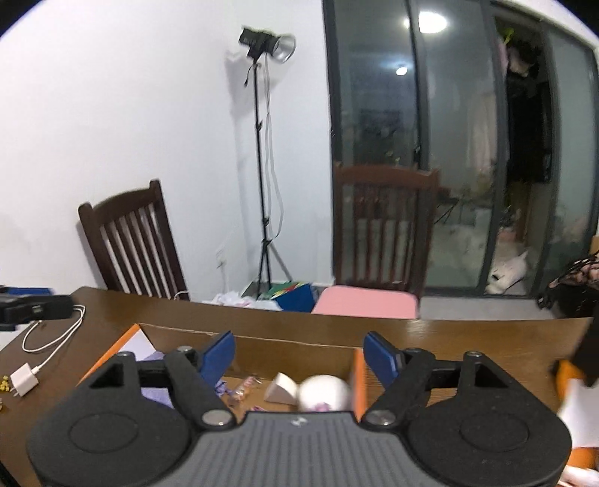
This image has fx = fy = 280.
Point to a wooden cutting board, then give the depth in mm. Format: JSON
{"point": null, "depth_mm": null}
Locate any box and estimate the distance from the camera (mm). Format: JSON
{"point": [262, 342], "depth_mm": 342}
